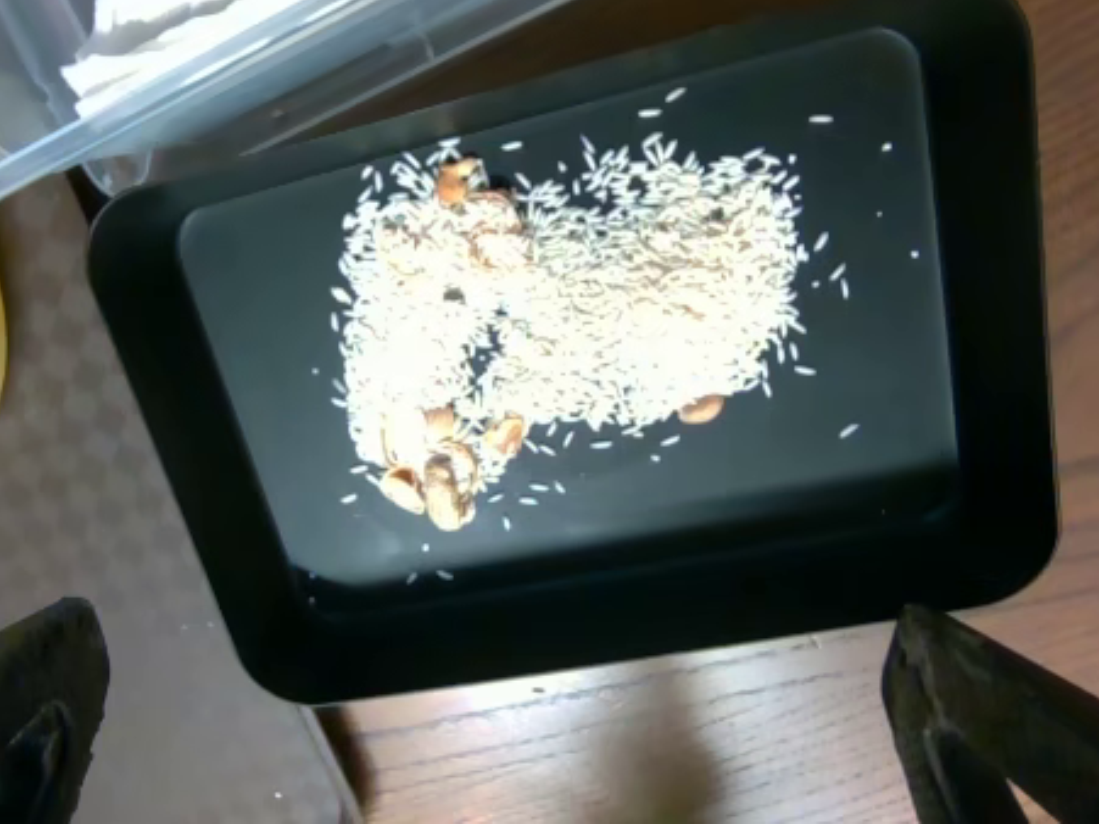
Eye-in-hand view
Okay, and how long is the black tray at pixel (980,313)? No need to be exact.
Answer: Approx. 28 centimetres
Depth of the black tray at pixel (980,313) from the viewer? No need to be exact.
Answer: Approx. 24 centimetres
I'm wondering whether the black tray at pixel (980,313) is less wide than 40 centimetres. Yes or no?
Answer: Yes
